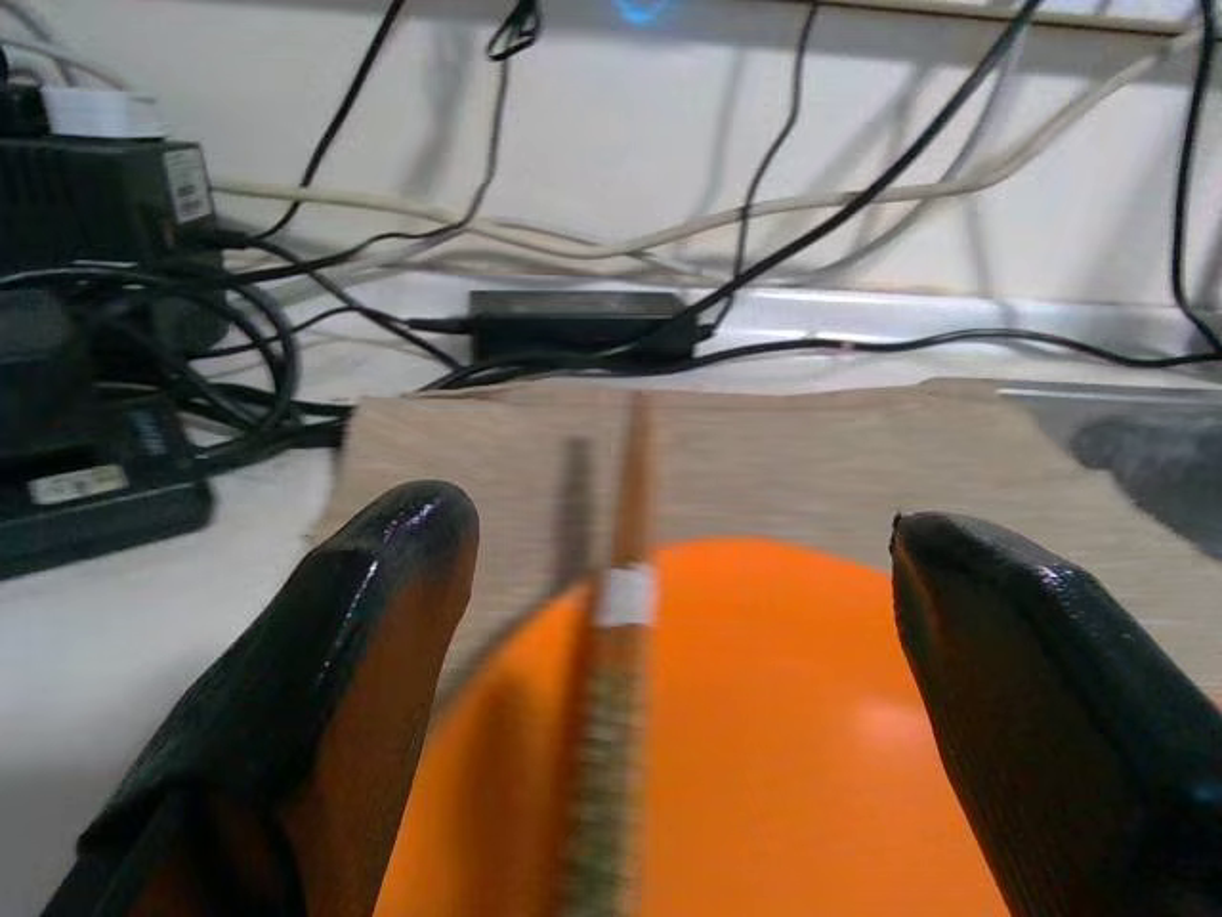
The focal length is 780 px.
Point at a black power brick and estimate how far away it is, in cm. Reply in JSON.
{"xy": [510, 323], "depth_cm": 44.4}
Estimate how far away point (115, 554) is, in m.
0.271
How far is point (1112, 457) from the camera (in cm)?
47.1
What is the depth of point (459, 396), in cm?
37.4
